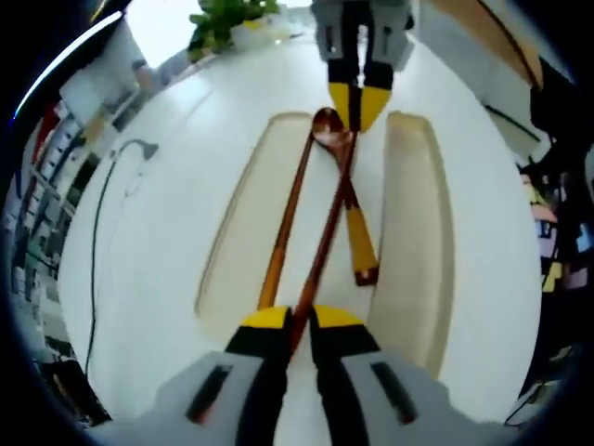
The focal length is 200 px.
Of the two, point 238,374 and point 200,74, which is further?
point 200,74

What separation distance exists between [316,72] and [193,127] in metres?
0.241

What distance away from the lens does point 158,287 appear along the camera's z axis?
0.473 feet

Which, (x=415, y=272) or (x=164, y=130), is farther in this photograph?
(x=164, y=130)

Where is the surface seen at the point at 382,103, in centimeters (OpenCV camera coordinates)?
(6.4, -9.2, 12.4)

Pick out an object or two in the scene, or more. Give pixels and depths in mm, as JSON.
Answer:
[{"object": "cutlery case", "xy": [413, 223], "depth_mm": 130}]

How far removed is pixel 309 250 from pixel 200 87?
556 millimetres

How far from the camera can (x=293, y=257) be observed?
13.7 centimetres

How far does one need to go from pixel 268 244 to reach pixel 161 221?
0.142 metres

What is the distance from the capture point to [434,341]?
0.089 m

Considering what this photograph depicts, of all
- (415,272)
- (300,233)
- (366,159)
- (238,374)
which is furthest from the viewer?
(366,159)

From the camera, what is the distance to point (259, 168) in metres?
0.183

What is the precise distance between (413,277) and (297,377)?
0.104 metres

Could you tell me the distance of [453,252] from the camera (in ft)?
0.373

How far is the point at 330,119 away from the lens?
7.29 inches

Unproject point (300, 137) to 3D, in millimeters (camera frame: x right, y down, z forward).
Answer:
(-2, -89, 194)

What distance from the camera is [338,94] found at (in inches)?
5.49

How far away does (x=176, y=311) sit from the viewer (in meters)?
0.131
